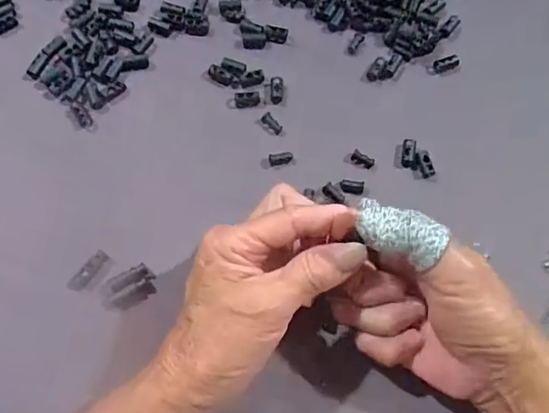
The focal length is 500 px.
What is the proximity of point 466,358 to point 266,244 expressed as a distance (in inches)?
4.42

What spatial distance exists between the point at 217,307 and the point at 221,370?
29 mm

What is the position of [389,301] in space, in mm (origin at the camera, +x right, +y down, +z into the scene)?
(61, 51, 266)

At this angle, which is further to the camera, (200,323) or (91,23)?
(91,23)

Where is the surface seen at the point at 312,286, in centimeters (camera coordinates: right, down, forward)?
(1.9, 3.9, 24.5)

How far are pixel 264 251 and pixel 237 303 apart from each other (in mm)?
32

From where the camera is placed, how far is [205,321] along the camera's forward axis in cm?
24.0

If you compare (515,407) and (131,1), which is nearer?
(515,407)

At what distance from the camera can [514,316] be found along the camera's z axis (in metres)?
0.231

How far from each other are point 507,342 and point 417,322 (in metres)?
0.048

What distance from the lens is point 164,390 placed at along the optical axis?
23.7 centimetres

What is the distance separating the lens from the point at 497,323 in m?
0.230

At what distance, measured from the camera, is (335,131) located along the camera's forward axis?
1.505 ft

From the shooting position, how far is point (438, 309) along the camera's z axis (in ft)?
0.774

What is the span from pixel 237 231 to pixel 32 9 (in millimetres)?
276

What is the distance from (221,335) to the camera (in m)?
0.239

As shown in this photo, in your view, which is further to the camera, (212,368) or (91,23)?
(91,23)

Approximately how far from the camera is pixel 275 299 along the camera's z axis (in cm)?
23.7

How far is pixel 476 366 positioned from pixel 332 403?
3.51 inches

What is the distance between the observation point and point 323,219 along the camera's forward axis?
0.256 meters

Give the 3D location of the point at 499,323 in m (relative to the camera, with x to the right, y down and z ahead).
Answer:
(0.104, 0.054, 0.231)
